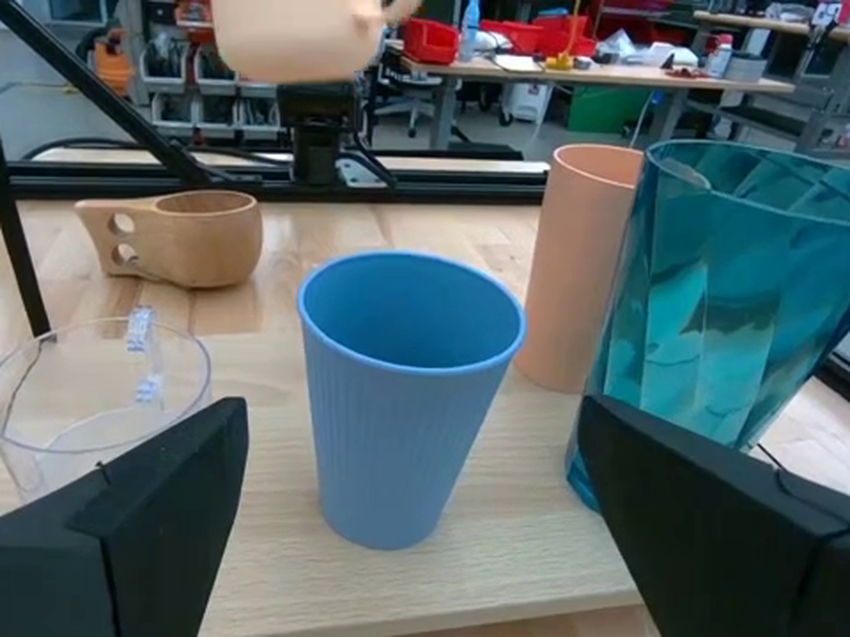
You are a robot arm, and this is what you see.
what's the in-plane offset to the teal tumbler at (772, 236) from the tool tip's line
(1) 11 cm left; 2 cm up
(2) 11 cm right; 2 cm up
(2)
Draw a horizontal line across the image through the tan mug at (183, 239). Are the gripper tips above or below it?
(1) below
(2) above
(1)
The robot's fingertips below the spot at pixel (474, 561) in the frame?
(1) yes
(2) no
(2)
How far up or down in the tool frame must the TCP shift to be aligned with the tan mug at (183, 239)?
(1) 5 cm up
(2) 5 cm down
(2)
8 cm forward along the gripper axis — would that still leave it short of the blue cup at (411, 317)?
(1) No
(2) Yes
(2)
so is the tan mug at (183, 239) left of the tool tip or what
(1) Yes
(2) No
(1)
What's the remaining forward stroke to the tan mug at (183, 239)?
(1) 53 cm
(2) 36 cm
(2)
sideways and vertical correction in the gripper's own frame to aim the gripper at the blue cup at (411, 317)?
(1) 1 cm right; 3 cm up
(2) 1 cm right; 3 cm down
(2)
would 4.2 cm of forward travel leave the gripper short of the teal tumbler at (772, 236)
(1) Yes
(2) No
(1)
